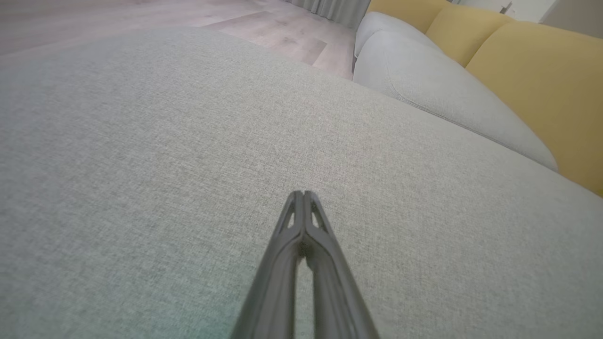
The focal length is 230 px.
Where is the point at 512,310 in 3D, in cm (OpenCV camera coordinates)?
(14.8, 9.2, 15.5)

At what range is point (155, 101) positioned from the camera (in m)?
0.191

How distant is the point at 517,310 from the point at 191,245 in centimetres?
22.3

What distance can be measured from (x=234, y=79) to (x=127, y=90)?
0.102 m

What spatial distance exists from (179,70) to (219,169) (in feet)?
0.491

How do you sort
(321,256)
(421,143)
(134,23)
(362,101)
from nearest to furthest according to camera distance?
1. (321,256)
2. (421,143)
3. (362,101)
4. (134,23)

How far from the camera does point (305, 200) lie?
9.5cm

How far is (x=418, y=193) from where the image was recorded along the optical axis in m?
0.203

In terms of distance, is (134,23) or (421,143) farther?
(134,23)

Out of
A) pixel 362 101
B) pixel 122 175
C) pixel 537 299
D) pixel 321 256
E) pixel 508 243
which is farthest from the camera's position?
pixel 362 101

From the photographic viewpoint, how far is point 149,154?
15.4 centimetres

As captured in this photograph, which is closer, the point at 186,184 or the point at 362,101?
the point at 186,184

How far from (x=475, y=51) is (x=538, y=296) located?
5.551 ft

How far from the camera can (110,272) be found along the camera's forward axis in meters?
0.109

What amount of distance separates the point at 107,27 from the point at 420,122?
4.686 feet

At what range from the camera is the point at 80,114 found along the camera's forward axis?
16.2 cm

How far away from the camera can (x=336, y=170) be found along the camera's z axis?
193 mm

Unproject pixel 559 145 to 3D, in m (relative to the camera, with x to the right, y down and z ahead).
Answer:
(0.786, -0.108, 0.664)

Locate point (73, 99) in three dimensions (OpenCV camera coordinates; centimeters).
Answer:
(-17.7, -6.3, 17.0)

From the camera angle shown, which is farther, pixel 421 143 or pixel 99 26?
pixel 99 26

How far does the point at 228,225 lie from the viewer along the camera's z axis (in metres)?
0.139

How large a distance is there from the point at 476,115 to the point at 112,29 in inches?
59.30

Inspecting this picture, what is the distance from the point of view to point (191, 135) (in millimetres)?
175
